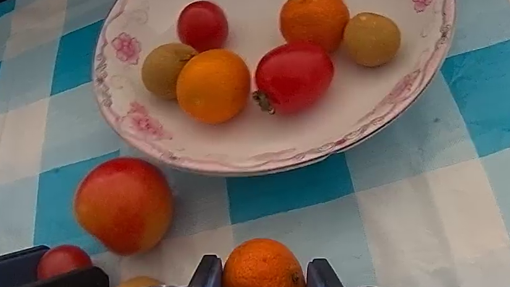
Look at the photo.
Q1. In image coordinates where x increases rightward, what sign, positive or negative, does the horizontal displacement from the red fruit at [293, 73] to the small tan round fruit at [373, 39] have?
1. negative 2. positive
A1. 2.

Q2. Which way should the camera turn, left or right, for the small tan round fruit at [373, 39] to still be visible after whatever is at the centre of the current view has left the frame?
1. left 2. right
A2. 2.

